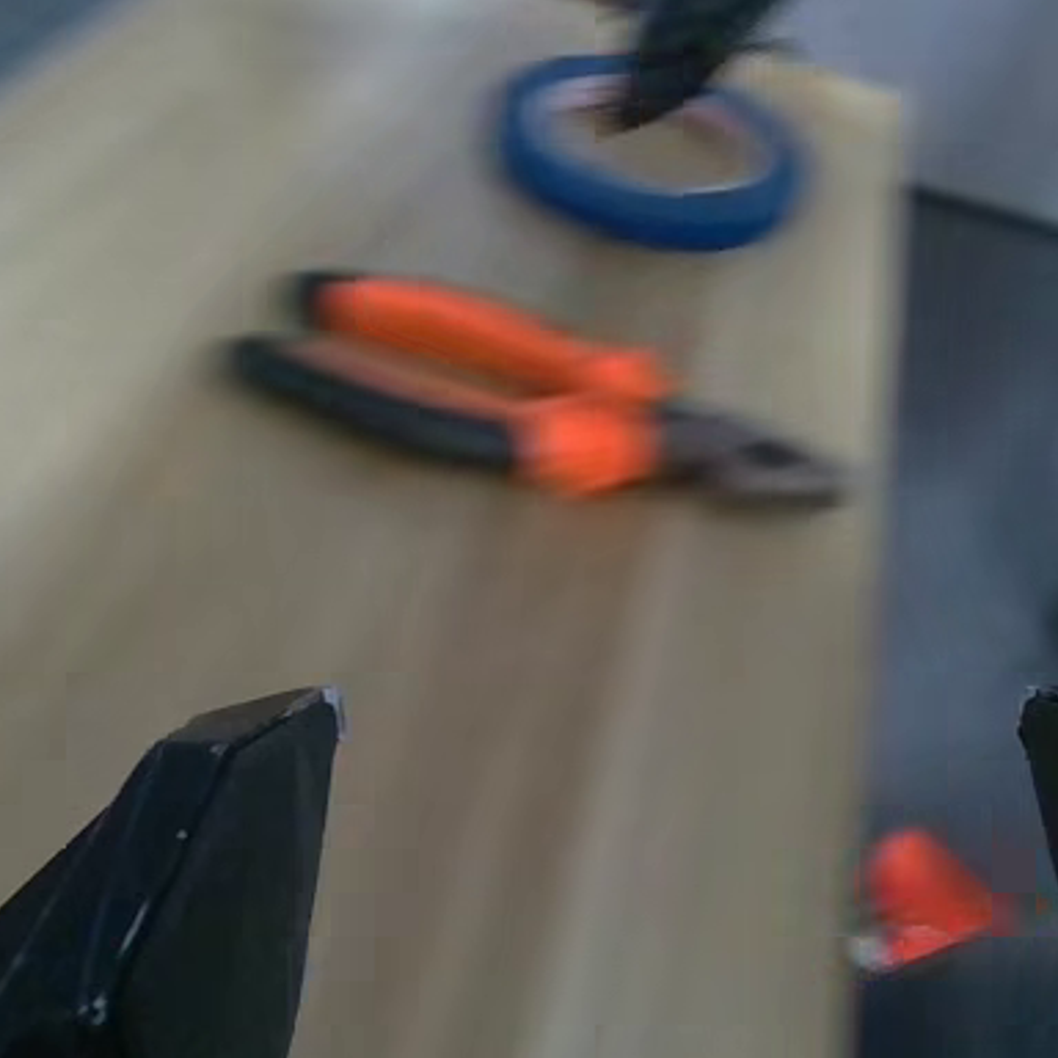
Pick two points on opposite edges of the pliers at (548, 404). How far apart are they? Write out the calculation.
Real size ≈ 15.5 cm
Endpoints: (300, 328), (842, 495)
Apparent size = sqrt((842 - 300)^2 + (495 - 328)^2) = 567 px
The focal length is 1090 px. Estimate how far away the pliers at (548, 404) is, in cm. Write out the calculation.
Depth = focal length * real size / apparent size = 1090 * 15.5 / 567 = 29.8 cm
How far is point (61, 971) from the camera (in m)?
0.062
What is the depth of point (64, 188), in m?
0.325
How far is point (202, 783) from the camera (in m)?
0.075
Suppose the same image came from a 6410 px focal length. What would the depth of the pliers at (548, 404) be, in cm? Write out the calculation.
Depth = focal length * real size / apparent size = 6410 * 15.5 / 567 = 175.2 cm
